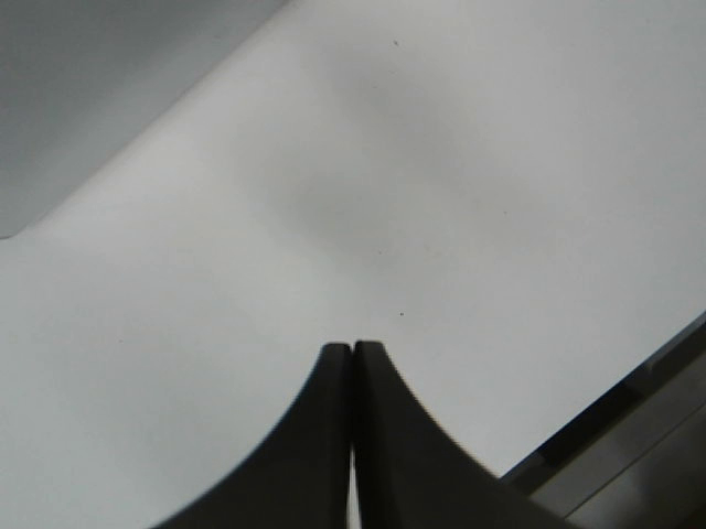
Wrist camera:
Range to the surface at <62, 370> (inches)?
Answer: 14 inches
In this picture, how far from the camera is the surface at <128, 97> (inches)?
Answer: 11 inches
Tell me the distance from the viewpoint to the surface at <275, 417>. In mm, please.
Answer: 370 millimetres
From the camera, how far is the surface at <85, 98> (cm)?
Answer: 26 centimetres
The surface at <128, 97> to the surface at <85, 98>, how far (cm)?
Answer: 4 centimetres
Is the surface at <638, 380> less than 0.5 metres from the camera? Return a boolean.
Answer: true
